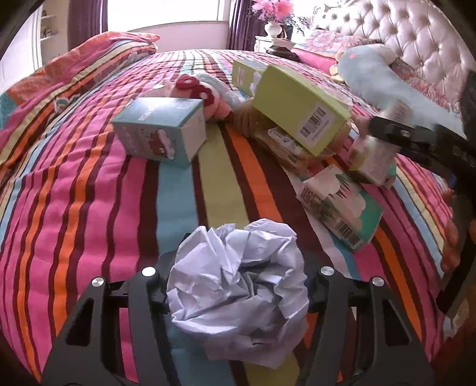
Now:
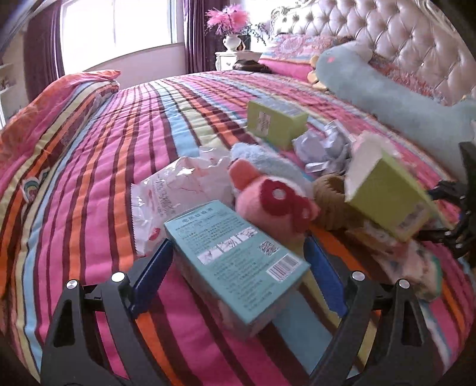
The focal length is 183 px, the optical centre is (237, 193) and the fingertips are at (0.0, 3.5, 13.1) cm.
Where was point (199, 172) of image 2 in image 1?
[167, 87]
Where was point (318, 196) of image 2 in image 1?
[241, 110]
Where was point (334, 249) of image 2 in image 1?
[238, 145]
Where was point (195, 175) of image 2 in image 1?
[164, 89]
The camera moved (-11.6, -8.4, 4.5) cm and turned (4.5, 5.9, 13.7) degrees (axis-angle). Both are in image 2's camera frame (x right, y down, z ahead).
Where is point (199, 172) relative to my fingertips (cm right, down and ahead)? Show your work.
In image 1: (167, 87)
Lens distortion: too large to triangulate
Depth by eye ≈ 16.4 cm
Right of the camera = (x − centre x) × depth / focal length = (199 − 237) × 16.4 / 183 = -3.4 cm
Down from the camera = (y − centre y) × depth / focal length = (172 − 193) × 16.4 / 183 = -1.9 cm
Offset = (right, down, depth) − fingertips = (-3.4, -1.9, 16.4) − (0.0, 3.5, 13.1) = (-3.4, -5.4, 3.3) cm
Is that point where the fingertips would close? no
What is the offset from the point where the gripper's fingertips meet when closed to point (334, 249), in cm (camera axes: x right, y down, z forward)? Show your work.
In image 1: (238, 145)
Lens distortion: too large to triangulate
Depth by eye ≈ 14.7 cm
Right of the camera ≈ 9.0 cm
Down from the camera ≈ 5.2 cm
Offset = (right, down, depth) − fingertips = (9.0, 5.2, 14.7) − (0.0, 3.5, 13.1) = (9.0, 1.7, 1.6) cm
Is that point where the fingertips would close? no
